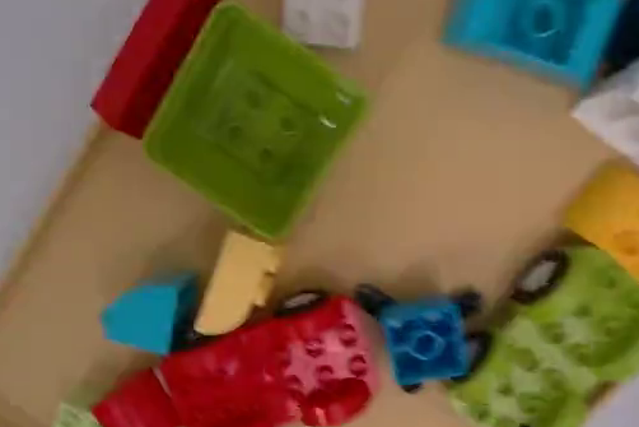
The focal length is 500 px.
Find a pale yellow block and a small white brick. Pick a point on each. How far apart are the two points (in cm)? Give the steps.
Pale yellow block: at (232, 284), depth ~ 21.6 cm
Small white brick: at (325, 8), depth ~ 20.7 cm
Difference across the image ~ 12.2 cm
Depth difference = 21.6 - 20.7 = 0.9 cm
Total distance = sqrt(difference across the image**2 + depth difference**2) = sqrt(12.2**2 + 0.9**2) = 12.2 cm
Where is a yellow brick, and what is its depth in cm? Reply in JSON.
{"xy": [638, 227], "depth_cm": 20.9}
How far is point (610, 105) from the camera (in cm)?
20.5
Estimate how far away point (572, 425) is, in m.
0.225
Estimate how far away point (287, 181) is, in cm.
19.4
